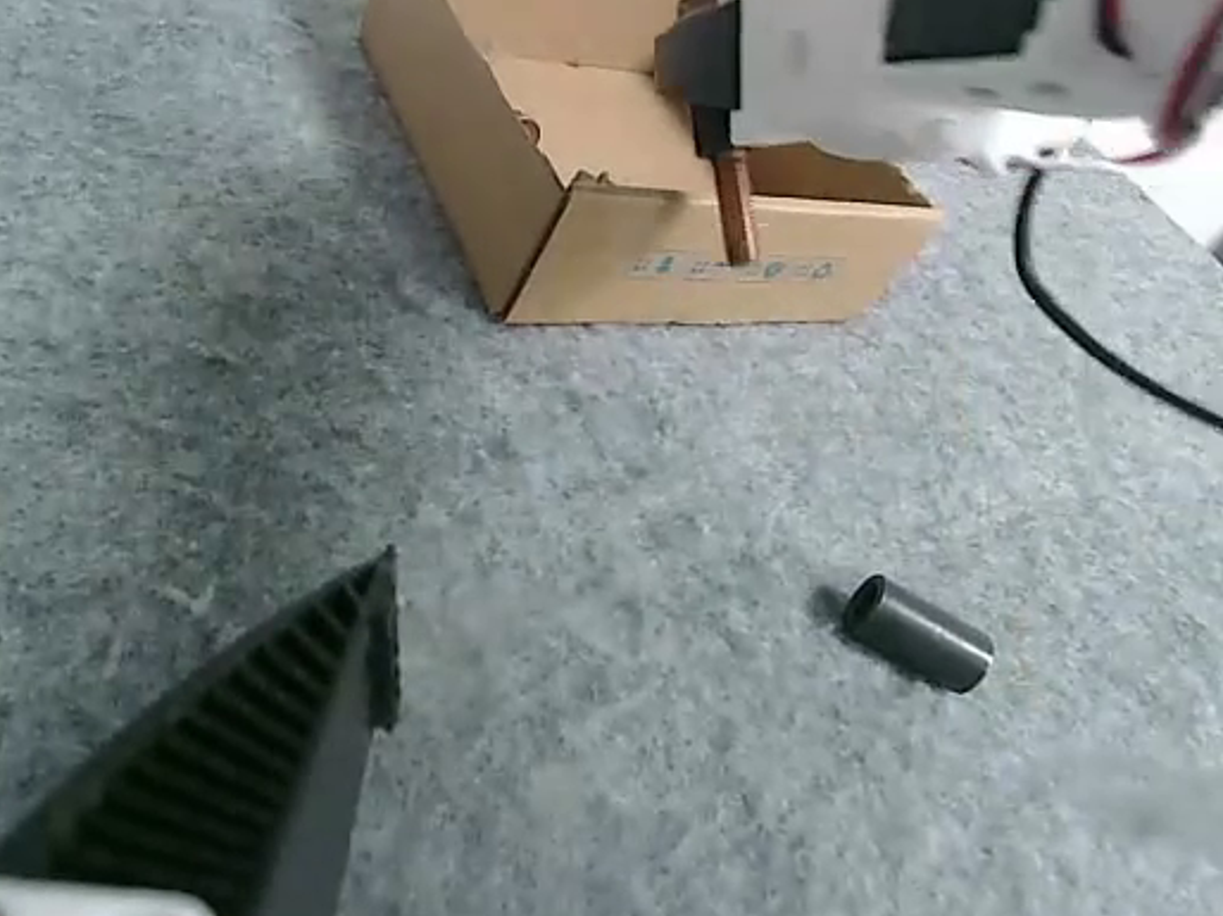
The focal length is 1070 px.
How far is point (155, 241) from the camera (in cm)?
29.4
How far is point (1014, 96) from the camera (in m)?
0.190
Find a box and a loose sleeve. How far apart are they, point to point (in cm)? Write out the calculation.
Box: pixel (465, 108), depth ≈ 33.1 cm
Loose sleeve: pixel (917, 636), depth ≈ 27.8 cm
Difference across the image ≈ 19.1 cm
Depth difference = 33.1 − 27.8 = 5.3 cm
Distance = √(difference across the image² + depth difference²) = √(19.1² + 5.3²) = 19.8 cm
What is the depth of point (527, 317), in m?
0.321
